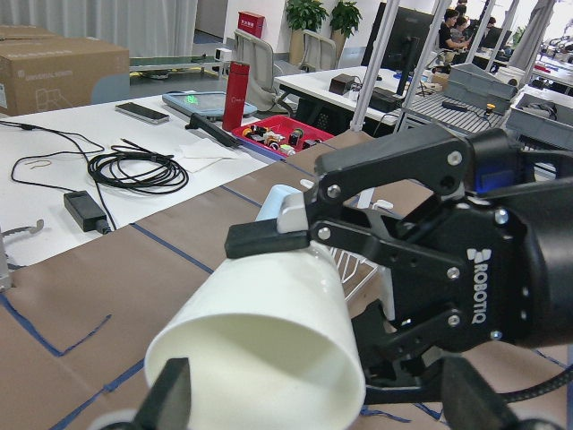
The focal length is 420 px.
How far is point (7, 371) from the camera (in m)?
0.45
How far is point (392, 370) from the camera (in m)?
0.21
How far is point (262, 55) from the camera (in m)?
2.41
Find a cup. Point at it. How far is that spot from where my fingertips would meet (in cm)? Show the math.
Where the fingertips would meet: pixel (320, 365), depth ≈ 16.0 cm
Cup: pixel (263, 333), depth ≈ 19.6 cm
Forward = object depth - fingertip depth = 19.6 - 16.0 = 3.6 cm
Right of the fingertips ≈ -2.4 cm
Down from the fingertips ≈ -0.2 cm
Distance = √(forward² + right² + down²) = √(3.6² + (-2.4)² + (-0.2)²) = 4.3 cm
